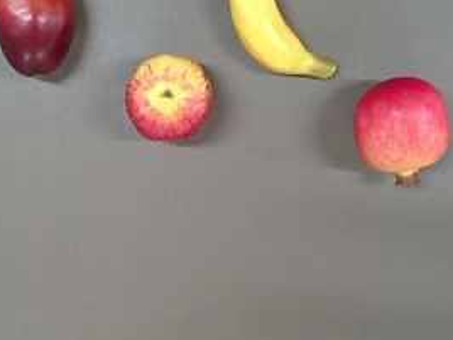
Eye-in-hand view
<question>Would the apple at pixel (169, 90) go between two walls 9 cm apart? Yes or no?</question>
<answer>yes</answer>
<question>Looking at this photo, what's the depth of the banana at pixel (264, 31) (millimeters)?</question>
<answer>526 mm, roughly.</answer>
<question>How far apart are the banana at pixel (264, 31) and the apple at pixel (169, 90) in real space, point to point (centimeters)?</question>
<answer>9.2 cm or so.</answer>
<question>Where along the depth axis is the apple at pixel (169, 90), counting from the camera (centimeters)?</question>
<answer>I'd say 51.5 cm.</answer>
